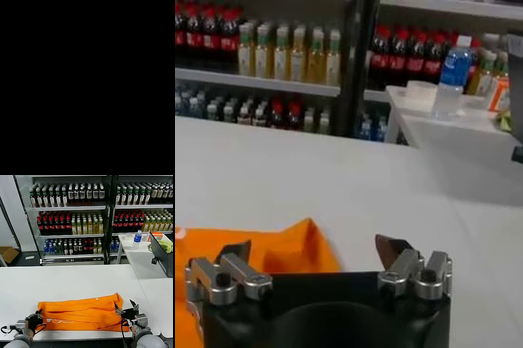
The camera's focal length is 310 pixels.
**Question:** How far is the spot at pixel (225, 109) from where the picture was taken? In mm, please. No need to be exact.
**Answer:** 1311 millimetres

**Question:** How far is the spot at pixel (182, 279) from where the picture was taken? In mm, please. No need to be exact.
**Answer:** 264 millimetres

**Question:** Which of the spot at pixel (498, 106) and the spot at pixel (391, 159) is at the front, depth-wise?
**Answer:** the spot at pixel (391, 159)

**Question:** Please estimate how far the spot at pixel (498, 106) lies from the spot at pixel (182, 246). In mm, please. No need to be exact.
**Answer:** 976 millimetres

